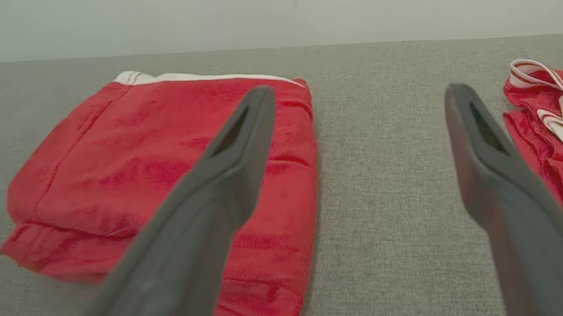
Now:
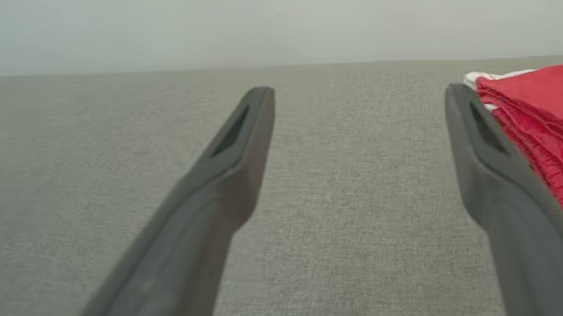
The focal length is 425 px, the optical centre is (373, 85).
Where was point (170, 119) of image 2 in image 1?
hidden
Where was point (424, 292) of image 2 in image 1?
[426, 232]
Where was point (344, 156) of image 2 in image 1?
[353, 120]
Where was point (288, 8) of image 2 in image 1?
out of view
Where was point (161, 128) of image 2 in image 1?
hidden
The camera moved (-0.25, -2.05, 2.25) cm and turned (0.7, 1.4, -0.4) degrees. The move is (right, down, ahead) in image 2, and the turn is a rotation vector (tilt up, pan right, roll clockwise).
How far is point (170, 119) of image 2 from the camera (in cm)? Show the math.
Match in image 1: hidden, so can't triangulate
Depth by eye ≈ 38.0 cm
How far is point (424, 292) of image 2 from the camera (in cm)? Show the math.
Match in image 1: (426, 232)
Lens distortion: small
Corrected for the turn = (426, 232) rotated by (-0.7, -1.4, 0.4) degrees = (415, 238)
Shift in y = 238 - 292 = -54 px
Pixels from centre = 238 - 85 = 153 px
Depth = (focal length * move down - pixels from centre * move ahead) / shift = (425 * (-2.05) - 153 * 2.25) / (-54) = (-871.25 - 344.25) / (-54) = -1215.5 / (-54) = 22.5 cm
